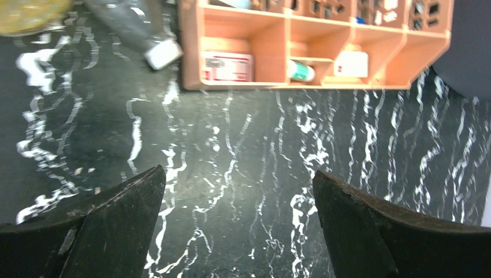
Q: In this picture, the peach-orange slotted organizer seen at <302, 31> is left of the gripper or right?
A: right
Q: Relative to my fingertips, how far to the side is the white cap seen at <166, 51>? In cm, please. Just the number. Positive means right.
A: -7.1
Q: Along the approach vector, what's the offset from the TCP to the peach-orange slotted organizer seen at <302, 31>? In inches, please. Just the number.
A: 7.4
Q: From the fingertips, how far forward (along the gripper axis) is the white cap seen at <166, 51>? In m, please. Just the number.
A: 0.137
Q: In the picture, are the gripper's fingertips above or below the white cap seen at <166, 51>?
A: below
